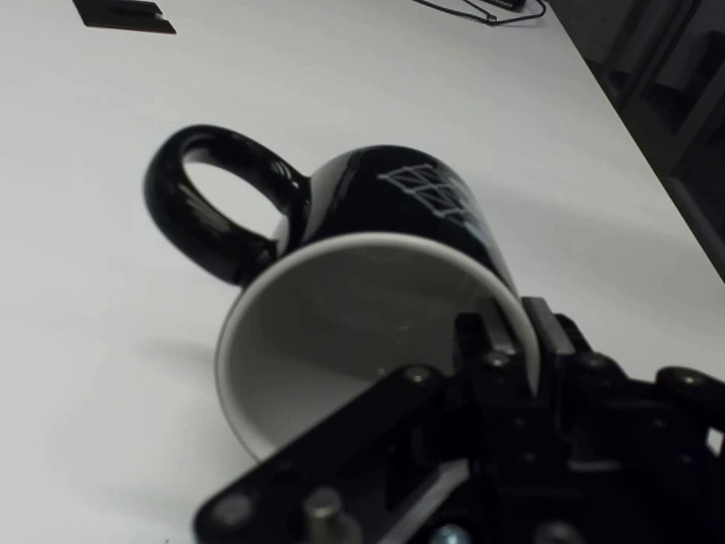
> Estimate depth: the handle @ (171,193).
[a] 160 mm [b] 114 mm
[a]
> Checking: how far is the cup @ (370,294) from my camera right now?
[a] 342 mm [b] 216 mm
[b]
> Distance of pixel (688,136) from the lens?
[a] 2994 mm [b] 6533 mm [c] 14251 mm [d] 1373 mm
[a]
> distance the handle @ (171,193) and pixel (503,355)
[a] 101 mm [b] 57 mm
[a]
